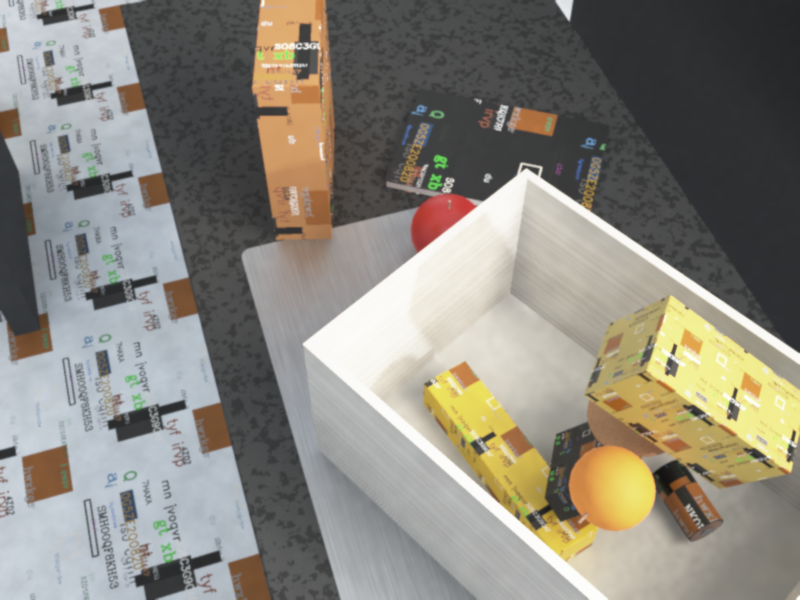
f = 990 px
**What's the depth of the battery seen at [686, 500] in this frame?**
about 0.821 m

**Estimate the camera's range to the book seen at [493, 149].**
about 1.095 m

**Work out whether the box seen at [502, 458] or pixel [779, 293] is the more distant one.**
pixel [779, 293]

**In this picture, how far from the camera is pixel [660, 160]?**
about 1.101 m

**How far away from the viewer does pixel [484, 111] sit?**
about 1.131 m

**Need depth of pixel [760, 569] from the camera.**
about 0.819 m

